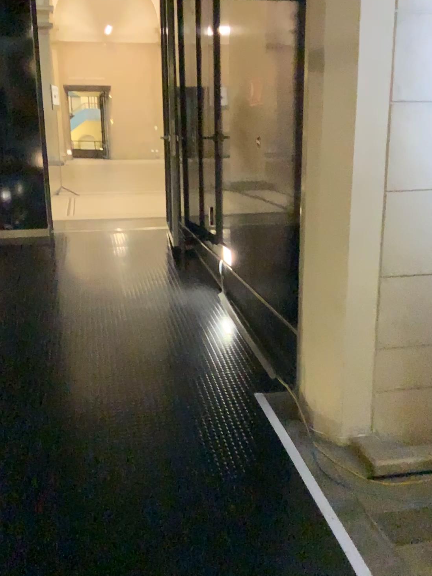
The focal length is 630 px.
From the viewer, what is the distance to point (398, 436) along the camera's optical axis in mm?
3162

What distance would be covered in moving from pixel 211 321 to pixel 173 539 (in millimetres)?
2320

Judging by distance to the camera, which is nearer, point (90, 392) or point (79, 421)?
point (79, 421)

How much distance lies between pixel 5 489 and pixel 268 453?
112 centimetres

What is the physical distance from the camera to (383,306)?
3.02 m

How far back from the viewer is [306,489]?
8.29 ft

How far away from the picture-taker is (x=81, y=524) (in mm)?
2376

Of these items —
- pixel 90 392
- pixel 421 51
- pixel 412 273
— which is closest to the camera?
pixel 421 51

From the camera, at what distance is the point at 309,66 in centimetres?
282

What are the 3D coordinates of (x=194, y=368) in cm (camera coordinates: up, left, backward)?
(-47, 13, -369)

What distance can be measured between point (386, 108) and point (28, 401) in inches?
88.0

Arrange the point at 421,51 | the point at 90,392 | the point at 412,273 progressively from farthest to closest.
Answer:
the point at 90,392
the point at 412,273
the point at 421,51

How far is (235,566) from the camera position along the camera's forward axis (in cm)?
215

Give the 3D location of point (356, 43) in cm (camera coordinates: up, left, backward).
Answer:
(105, -61, -268)

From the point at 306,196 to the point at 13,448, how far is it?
178cm

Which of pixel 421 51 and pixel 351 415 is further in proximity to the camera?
pixel 351 415

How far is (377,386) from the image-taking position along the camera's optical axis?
10.2 ft

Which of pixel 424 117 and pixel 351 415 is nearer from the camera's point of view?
pixel 424 117

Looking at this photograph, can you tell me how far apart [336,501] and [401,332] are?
0.89m

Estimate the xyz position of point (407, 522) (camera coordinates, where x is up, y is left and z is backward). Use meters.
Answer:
(-0.95, -0.77, -2.53)

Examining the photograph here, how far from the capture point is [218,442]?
2.90 metres

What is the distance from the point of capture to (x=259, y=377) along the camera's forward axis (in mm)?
3628

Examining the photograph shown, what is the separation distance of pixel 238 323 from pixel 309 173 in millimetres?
1694
